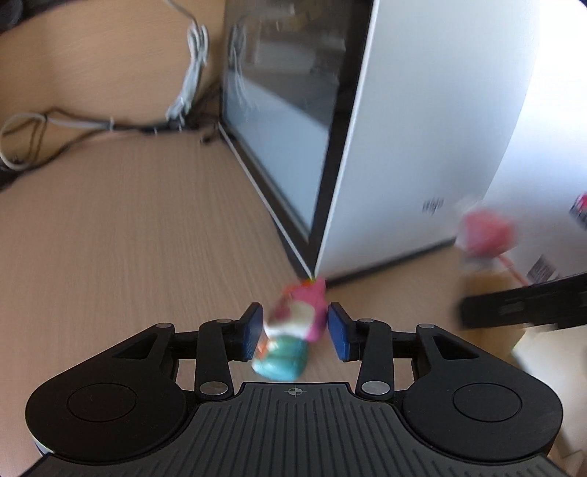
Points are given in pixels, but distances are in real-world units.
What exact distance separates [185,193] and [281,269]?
16.9cm

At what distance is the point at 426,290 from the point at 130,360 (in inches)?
10.51

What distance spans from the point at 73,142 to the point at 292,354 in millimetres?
572

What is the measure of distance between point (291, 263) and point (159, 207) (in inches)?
6.93

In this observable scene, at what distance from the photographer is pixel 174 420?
46 mm

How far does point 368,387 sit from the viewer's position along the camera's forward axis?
0.193 feet

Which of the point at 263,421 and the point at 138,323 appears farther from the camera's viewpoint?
the point at 138,323

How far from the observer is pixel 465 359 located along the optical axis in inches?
2.45

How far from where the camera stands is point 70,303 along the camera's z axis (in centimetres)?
19.7

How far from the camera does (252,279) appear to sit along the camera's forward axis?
247mm

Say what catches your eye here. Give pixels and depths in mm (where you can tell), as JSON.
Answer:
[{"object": "pale wood-grain desk", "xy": [128, 228], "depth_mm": 277}, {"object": "dark glass side panel", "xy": [281, 122]}]

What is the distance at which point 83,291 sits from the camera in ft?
0.689

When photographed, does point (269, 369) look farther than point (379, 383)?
Yes

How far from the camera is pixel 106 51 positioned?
0.330 m

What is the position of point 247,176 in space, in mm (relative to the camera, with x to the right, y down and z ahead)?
(-51, -87, 367)

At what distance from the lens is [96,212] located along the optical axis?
289 millimetres

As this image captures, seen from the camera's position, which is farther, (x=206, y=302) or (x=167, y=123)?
(x=167, y=123)

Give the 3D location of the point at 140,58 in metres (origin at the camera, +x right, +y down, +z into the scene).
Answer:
(-0.269, -0.336, 0.372)
